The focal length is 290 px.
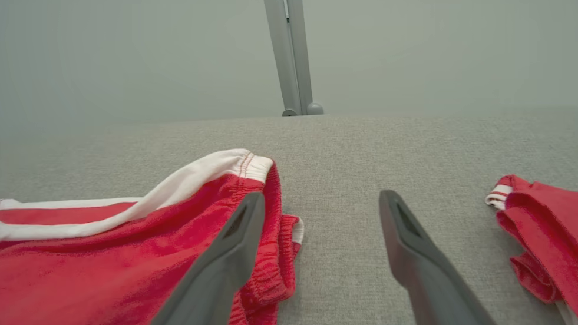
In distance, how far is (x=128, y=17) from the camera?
64.1cm

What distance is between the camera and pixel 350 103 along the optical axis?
0.678m

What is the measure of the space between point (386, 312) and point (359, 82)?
22.08 inches

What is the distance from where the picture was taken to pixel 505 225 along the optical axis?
172 mm

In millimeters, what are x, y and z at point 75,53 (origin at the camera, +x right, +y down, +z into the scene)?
(-499, -255, 713)

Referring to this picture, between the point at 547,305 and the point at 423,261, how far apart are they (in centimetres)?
14.2

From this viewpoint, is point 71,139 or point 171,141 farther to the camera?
point 71,139

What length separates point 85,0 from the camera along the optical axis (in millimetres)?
636

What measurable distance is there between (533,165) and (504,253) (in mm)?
116

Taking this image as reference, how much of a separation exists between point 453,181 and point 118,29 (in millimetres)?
728

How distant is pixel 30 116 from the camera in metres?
0.853

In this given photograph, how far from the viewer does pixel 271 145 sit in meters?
0.327

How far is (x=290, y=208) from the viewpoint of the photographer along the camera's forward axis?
23.7 centimetres

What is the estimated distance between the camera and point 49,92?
0.794 metres

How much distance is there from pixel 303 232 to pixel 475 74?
0.586m

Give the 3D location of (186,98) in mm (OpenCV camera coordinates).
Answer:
(-247, -154, 733)

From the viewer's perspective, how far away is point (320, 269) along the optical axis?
18.8 cm

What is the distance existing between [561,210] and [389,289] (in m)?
0.109

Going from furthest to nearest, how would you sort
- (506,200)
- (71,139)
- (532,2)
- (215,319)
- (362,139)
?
(532,2)
(71,139)
(362,139)
(506,200)
(215,319)

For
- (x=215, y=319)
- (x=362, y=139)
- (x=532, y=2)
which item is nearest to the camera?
(x=215, y=319)

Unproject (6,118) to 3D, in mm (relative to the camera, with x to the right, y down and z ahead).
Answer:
(-819, -129, 874)
